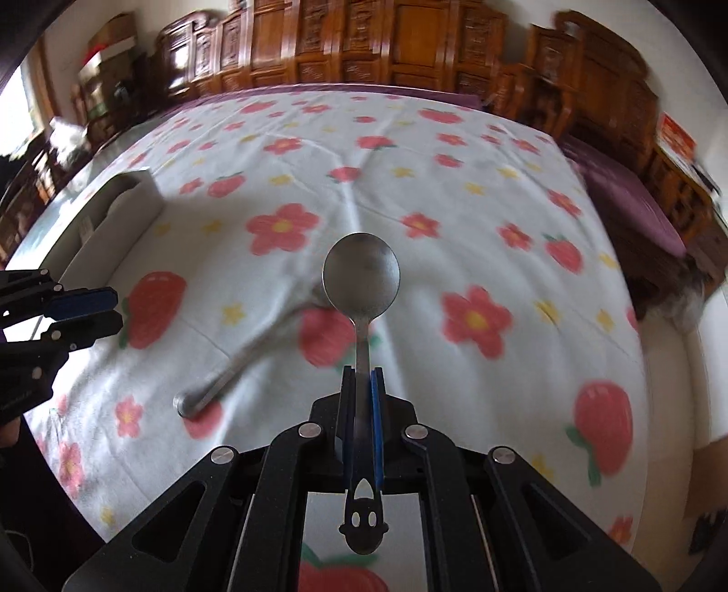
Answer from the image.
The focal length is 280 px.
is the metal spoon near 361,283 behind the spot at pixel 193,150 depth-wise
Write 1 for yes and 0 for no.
0
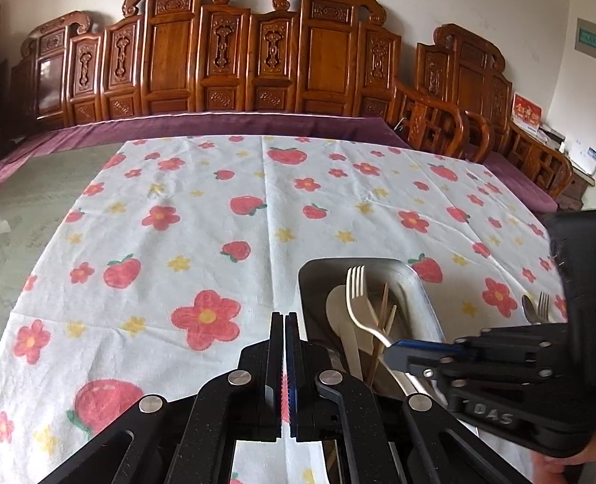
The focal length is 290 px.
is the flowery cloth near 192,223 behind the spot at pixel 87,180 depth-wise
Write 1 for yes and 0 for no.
0
